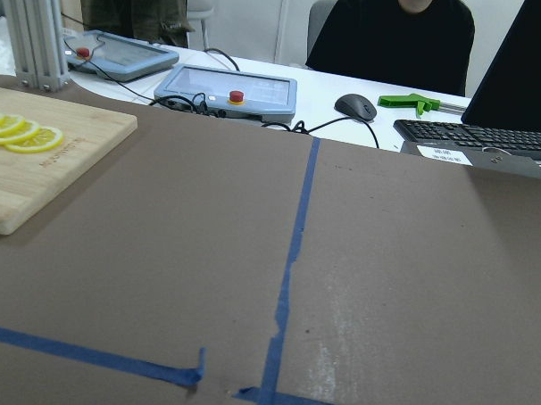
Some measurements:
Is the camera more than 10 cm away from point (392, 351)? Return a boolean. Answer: true
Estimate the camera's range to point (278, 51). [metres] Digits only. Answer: 2.389
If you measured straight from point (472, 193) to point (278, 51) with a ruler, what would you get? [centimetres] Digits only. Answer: 207.2
